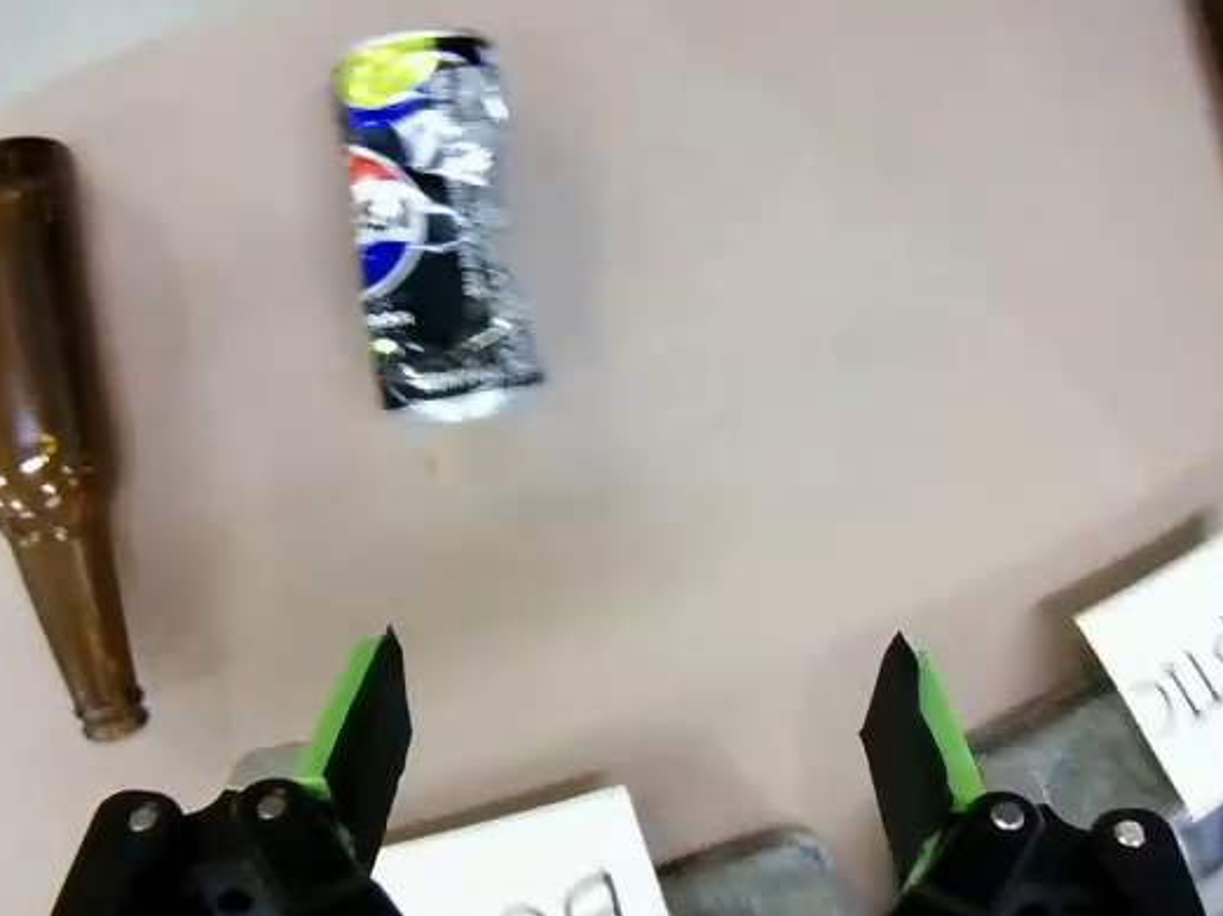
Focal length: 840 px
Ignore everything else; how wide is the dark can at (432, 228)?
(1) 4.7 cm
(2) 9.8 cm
1
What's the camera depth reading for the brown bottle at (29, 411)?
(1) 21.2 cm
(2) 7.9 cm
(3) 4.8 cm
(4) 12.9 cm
1
